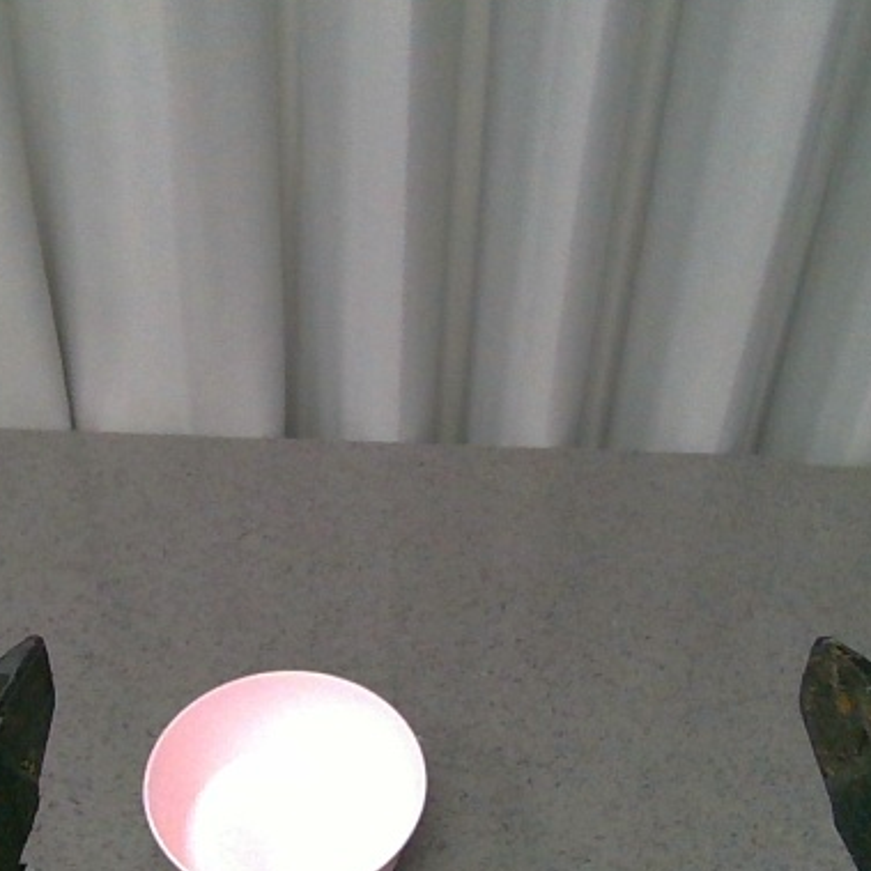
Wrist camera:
The lateral move that lines the hand up with the bowl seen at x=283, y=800 is 3.3 centimeters to the left.
The gripper's remaining advance to be level with the bowl is 21.8 centimeters.
